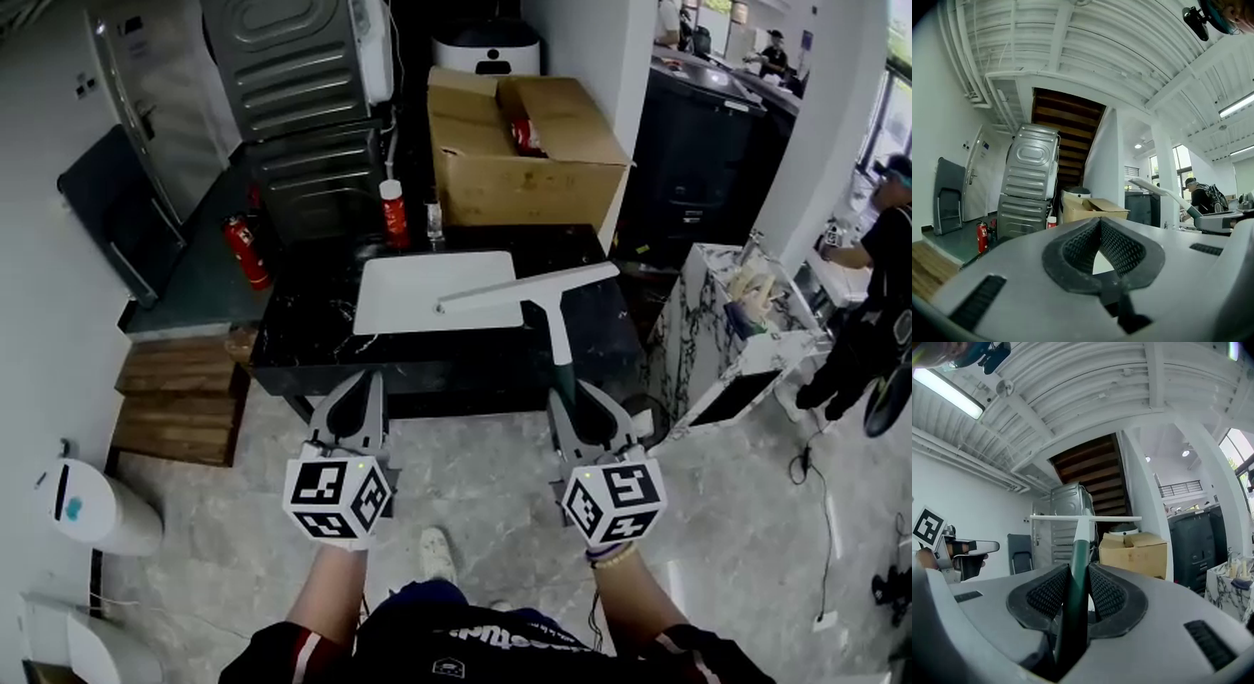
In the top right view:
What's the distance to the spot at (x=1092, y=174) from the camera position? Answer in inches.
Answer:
88.5 inches or so.
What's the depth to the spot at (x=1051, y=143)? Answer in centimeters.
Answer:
I'd say 111.9 centimeters.
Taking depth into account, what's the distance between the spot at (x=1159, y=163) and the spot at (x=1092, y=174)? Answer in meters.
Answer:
Estimated: 1.383 meters.
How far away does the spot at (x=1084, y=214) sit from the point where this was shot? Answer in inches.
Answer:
The spot at (x=1084, y=214) sits about 30.8 inches away.
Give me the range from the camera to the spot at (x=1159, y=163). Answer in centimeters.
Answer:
It's about 146.8 centimeters away.
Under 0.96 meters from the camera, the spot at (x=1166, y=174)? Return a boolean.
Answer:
false
